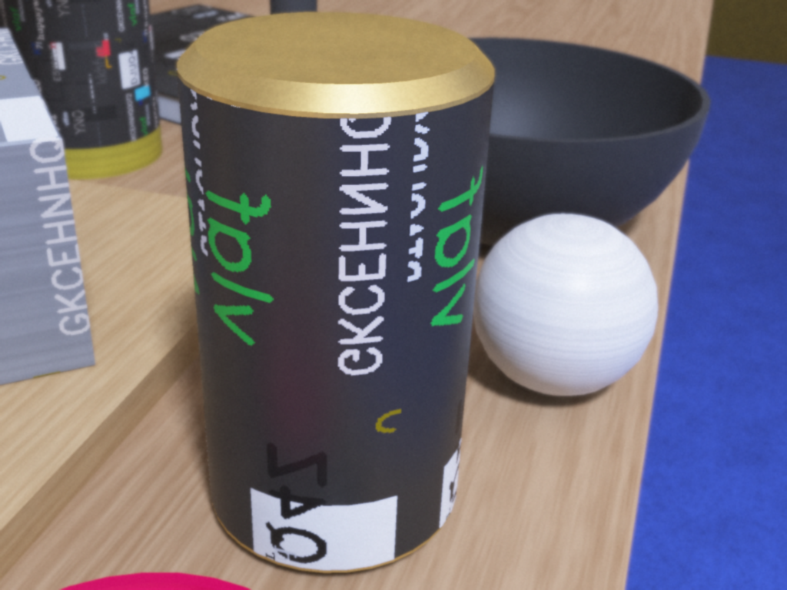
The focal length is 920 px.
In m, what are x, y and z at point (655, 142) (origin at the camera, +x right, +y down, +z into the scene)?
(0.094, -0.055, 0.329)

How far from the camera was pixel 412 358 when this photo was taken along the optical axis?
0.642ft

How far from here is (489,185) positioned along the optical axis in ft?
1.092

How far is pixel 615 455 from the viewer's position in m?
0.268

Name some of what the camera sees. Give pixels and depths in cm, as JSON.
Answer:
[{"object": "ball", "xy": [565, 304], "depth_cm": 25.9}]

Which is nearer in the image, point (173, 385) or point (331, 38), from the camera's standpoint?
point (331, 38)

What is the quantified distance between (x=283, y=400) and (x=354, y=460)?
2.2 cm

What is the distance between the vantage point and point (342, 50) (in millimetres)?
186

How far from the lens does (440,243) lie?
0.611ft

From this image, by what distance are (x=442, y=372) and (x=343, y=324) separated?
0.031 m

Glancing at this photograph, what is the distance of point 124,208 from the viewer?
374 mm

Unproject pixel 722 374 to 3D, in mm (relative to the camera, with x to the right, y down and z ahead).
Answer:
(575, 139, 1601)

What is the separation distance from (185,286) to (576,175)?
0.143 m

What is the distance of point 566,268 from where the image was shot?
261mm

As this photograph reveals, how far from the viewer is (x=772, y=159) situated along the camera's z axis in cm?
254.7

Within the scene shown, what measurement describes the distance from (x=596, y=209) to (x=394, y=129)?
0.624 feet

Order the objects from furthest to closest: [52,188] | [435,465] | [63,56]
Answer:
[63,56], [52,188], [435,465]

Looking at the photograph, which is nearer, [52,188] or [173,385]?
[52,188]
